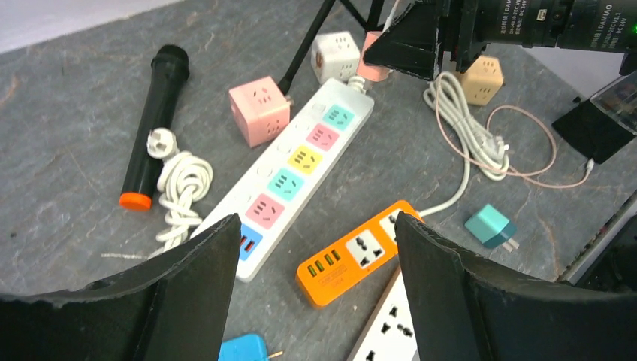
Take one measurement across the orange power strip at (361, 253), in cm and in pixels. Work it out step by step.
Physical size ≈ 4.9 cm
Edge pixels: (348, 233), (373, 270)
Size in the image = √((373 − 348)² + (270 − 233)²) = 45 px
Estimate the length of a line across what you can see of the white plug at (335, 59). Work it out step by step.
Physical size ≈ 6.8 cm
Edge pixels: (333, 33), (338, 80)
Size in the image = √((338 − 333)² + (80 − 33)²) = 47 px
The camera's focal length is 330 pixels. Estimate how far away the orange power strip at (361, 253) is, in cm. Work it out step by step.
Distance from the camera = focal length × physical size ÷ size in the image = 330 × 4.9 ÷ 45 = 35.9 cm
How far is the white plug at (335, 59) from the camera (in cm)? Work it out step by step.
Distance from the camera = focal length × physical size ÷ size in the image = 330 × 6.8 ÷ 47 = 47.7 cm
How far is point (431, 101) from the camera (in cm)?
51.1
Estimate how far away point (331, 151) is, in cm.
41.8
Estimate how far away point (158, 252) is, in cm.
35.3
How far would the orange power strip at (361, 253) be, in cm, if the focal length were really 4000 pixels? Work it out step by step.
Distance from the camera = focal length × physical size ÷ size in the image = 4000 × 4.9 ÷ 45 = 435.6 cm
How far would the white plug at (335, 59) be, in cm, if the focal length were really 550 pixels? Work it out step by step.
Distance from the camera = focal length × physical size ÷ size in the image = 550 × 6.8 ÷ 47 = 79.6 cm
